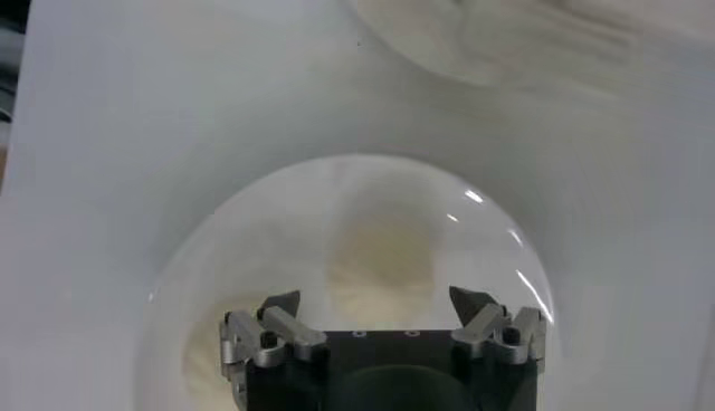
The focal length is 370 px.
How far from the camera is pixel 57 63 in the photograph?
0.804 ft

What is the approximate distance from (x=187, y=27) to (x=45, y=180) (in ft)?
0.47

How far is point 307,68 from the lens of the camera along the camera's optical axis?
272 mm

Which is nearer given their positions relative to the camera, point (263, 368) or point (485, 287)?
point (263, 368)

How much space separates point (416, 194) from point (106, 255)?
0.730ft

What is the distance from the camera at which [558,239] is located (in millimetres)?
312

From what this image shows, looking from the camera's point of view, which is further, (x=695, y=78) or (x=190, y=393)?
(x=695, y=78)

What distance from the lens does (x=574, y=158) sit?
1.021ft

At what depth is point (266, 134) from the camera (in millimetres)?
269

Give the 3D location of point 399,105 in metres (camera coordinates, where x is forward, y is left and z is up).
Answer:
(0.285, -0.030, 0.083)

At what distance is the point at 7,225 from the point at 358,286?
24.2 centimetres

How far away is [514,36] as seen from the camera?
0.972 feet

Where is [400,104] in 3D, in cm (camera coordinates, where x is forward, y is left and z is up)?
(28.5, -3.1, 8.3)

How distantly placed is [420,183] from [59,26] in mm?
267

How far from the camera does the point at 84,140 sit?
0.818 ft

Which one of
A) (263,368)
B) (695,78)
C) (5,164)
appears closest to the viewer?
(263,368)

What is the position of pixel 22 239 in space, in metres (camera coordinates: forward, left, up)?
(0.246, 0.228, -0.018)

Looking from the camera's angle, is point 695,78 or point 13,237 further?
point 695,78

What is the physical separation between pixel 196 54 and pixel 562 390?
1.321ft

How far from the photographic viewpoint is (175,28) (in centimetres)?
25.6

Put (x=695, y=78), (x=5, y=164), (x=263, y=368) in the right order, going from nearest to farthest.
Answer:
1. (x=263, y=368)
2. (x=5, y=164)
3. (x=695, y=78)

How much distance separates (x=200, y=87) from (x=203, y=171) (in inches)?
2.34

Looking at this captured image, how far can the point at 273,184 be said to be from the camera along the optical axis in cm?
24.5
